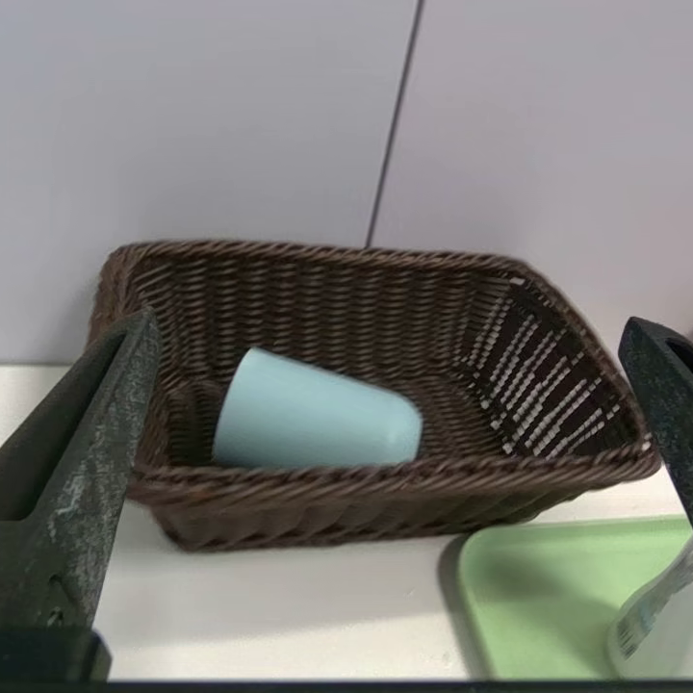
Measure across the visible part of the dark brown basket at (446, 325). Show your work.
Actual size ≈ 18.5 cm
Edge pixels: (367, 250), (380, 538)
Size in pixels = sqrt((380 - 367)^2 + (538 - 250)^2) = 288 px
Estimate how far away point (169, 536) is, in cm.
32.8
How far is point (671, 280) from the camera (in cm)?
49.7
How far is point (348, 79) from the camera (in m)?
0.353
